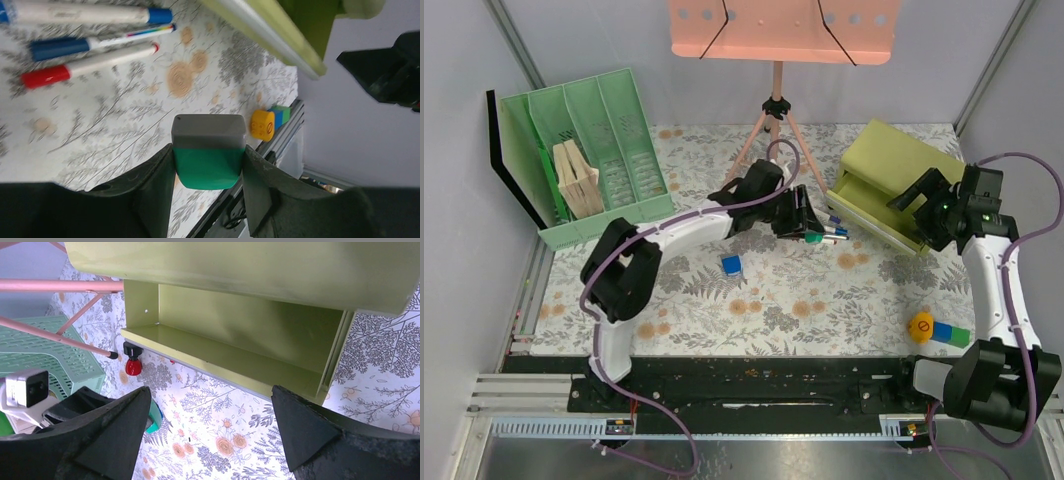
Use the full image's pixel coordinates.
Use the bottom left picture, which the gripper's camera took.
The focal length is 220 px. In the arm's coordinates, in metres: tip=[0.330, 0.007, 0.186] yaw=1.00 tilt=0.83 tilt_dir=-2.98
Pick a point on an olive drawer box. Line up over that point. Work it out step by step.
Olive drawer box: pixel (238, 316)
Spot straight below the gripper: (247, 369)
Gap right in the image ≈ -0.036 m
Gap up in the image ≈ 0.042 m
Image right, in the arm's axes = (cos(yaw), sin(yaw)) = (cos(1.00), sin(1.00)) = (0.540, 0.841)
Image up, in the arm's axes = (-sin(yaw), cos(yaw)) = (-0.841, 0.540)
Move = gap right · image right + gap up · image up = -0.036 · (0.540, 0.841) + 0.042 · (-0.841, 0.540) = (-0.055, -0.008) m
New position = tip + move = (0.330, 0.007) + (-0.055, -0.008) = (0.275, -0.001) m
Distance to move = √((-0.055)² + (-0.008)²) = 0.056 m
Already lined up (within 0.02 m)? 0.056 ≥ 0.02, so no
